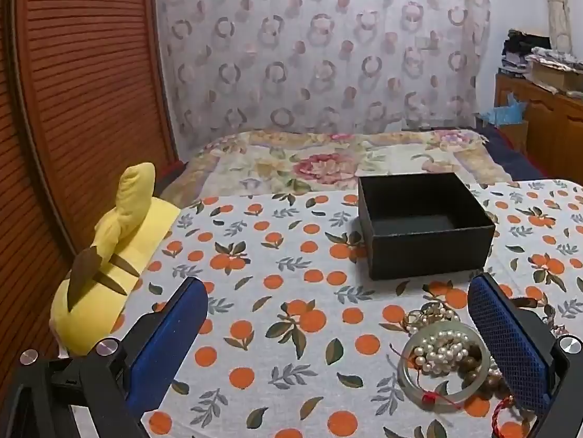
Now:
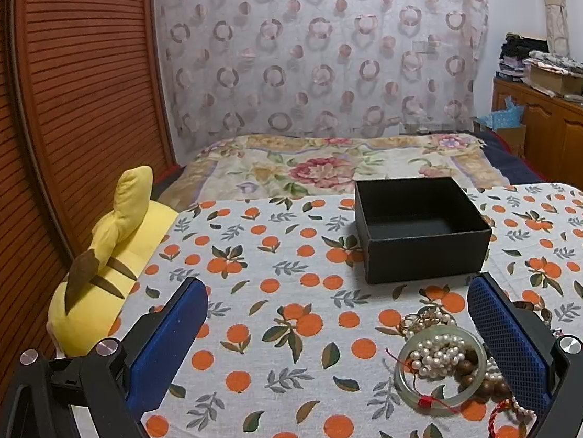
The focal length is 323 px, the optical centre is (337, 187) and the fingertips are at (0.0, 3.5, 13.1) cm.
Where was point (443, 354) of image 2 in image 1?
[447, 350]
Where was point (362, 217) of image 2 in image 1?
[365, 213]
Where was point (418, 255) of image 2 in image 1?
[422, 251]
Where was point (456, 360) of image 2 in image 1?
[459, 356]
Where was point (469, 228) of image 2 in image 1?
[472, 223]
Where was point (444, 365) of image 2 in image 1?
[448, 361]
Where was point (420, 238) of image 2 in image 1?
[423, 233]
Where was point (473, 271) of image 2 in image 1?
[477, 267]
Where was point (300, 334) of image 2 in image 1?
[304, 330]
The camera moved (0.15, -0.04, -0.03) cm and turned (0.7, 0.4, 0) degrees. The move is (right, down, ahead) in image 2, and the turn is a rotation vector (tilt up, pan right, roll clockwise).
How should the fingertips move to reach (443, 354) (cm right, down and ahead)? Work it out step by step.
Same point in image 1: (447, 350)
Lens distortion: too large to triangulate
Estimated depth ~ 22.1 cm
Right of the camera ~ 8.4 cm
Down from the camera ~ 13.2 cm
From the fingertips = (right, down, depth) - fingertips = (8.4, 13.2, 22.1) - (0.0, 3.5, 13.1) = (8.4, 9.7, 9.0) cm
Between the fingers? no
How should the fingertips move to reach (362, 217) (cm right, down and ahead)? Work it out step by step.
Same point in image 1: (365, 213)
Lens distortion: small
Without the rotation = (365, 213) rotated by (-0.7, -0.4, 0) degrees = (363, 217)
Disparity in x = 363 - 362 = 1 px, too small to triangulate
Estimated depth ~ 33.2 cm
Right of the camera = (x - centre x) * depth / focal length = (362 - 337) * 33.2 / 323 = 2.6 cm
Down from the camera = (y - centre y) * depth / focal length = (217 - 187) * 33.2 / 323 = 3.1 cm
From the fingertips = (right, down, depth) - fingertips = (2.6, 3.1, 33.2) - (0.0, 3.5, 13.1) = (2.6, -0.4, 20.1) cm
Between the fingers? no
